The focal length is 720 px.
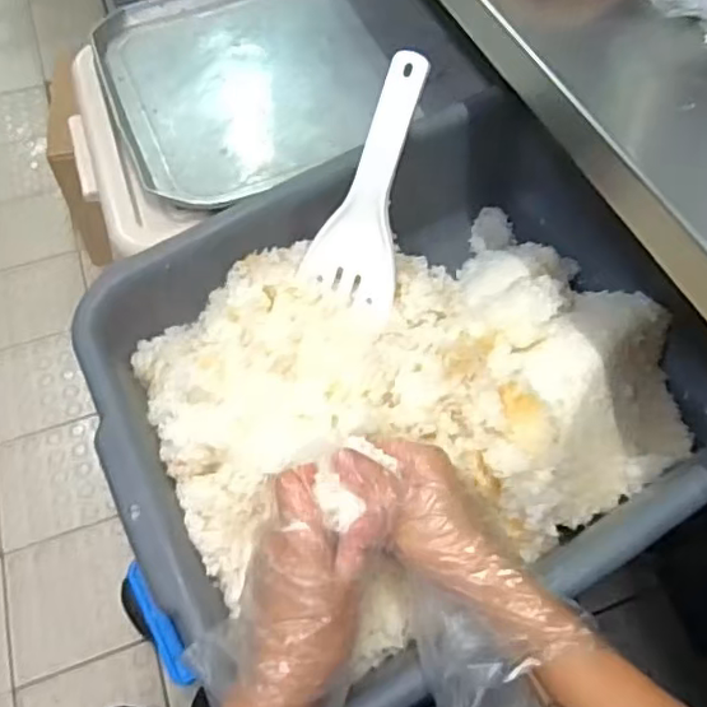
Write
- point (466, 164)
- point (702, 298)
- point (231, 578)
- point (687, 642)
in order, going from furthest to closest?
point (687, 642)
point (466, 164)
point (231, 578)
point (702, 298)

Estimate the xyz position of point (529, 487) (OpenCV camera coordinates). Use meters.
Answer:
(0.122, 0.093, 0.507)

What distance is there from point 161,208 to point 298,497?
0.371 m

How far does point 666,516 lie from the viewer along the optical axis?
1.555 ft

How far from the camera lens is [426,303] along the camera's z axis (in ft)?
1.974

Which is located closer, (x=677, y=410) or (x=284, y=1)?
(x=677, y=410)

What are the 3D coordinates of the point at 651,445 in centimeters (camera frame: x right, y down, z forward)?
(24.3, 7.4, 59.3)

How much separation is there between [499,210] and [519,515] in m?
0.336

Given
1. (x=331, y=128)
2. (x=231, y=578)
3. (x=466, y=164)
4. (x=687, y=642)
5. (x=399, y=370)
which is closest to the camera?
(x=231, y=578)

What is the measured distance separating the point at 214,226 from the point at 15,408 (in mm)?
931

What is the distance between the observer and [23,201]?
162.9 centimetres

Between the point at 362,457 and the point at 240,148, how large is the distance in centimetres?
41.0

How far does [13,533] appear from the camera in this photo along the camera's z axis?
1222 millimetres

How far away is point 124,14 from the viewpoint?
0.843m

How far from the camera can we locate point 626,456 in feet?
1.912

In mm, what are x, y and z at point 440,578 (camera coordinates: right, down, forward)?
(50, 130, 425)

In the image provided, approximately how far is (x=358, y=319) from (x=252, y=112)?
332mm

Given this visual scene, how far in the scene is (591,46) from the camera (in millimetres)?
561

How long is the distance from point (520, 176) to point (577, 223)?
0.239 ft

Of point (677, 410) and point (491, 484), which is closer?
point (491, 484)

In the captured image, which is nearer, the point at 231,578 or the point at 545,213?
the point at 231,578

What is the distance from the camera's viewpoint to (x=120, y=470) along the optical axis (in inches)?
19.58

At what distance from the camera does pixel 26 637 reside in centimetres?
112.0
